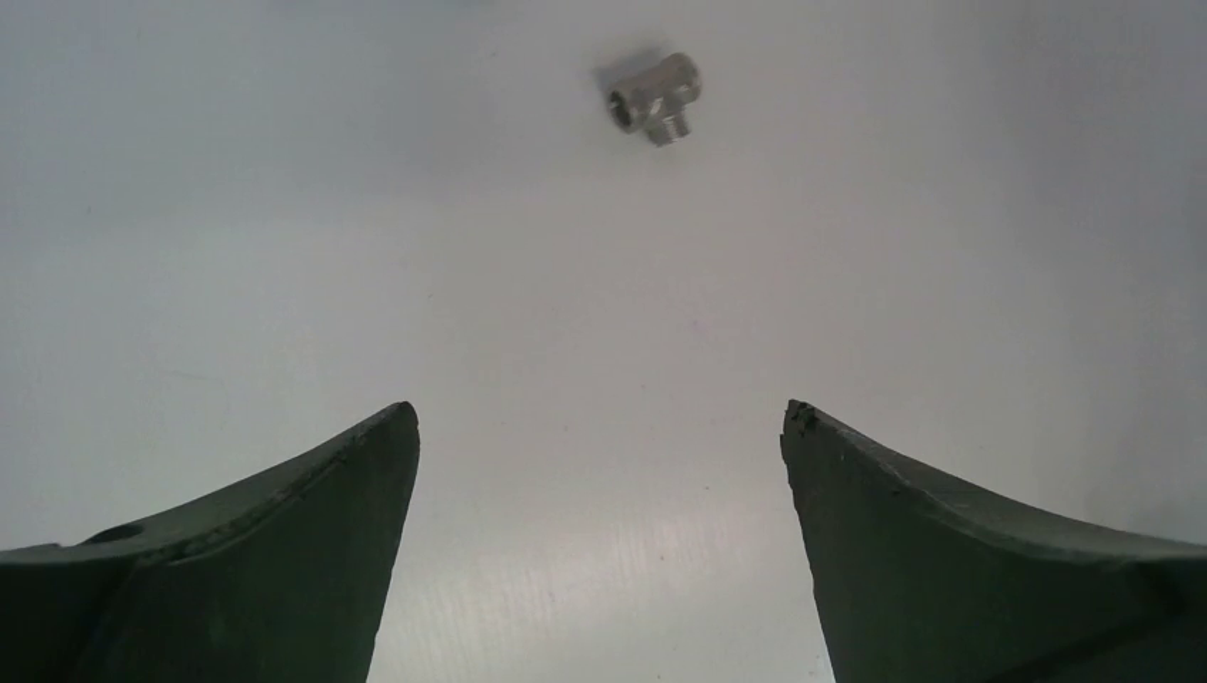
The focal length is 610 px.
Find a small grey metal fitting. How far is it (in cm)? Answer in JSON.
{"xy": [651, 98], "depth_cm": 30.5}
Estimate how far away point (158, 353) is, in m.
0.26
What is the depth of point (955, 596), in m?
0.08
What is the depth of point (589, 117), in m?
0.32
